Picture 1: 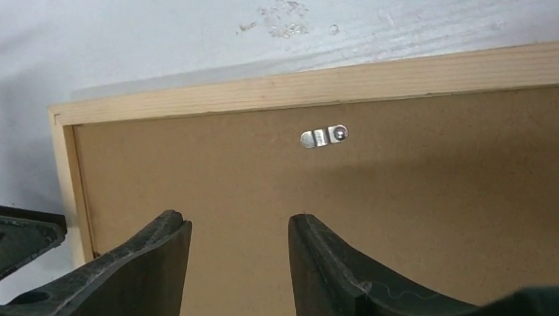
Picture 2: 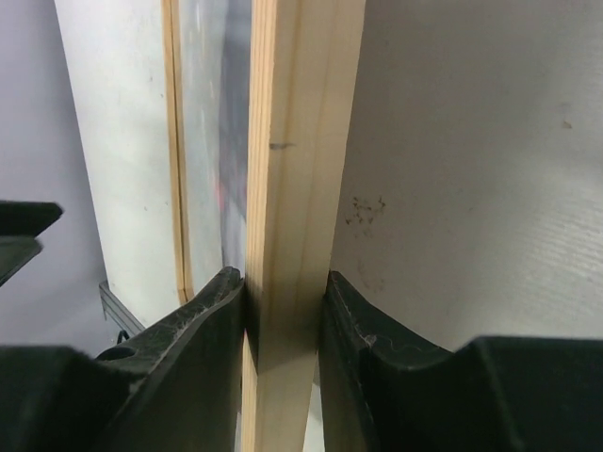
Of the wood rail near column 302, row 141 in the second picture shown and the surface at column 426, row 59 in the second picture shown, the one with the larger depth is the surface at column 426, row 59 in the second picture shown.
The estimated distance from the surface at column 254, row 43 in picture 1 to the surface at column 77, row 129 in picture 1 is 14.4 cm.
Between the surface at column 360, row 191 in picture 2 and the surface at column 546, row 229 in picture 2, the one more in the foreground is the surface at column 546, row 229 in picture 2.
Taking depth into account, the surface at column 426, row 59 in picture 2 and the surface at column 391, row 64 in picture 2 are 2.1 cm apart.
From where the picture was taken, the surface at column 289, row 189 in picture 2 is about 10.6 cm away.
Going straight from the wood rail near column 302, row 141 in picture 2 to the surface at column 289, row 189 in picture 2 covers 1.3 cm.
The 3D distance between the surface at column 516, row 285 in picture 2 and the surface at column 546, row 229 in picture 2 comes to 3.5 cm.
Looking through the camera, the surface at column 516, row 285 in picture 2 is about 21.7 cm away.
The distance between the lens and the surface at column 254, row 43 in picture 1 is 22.1 cm.
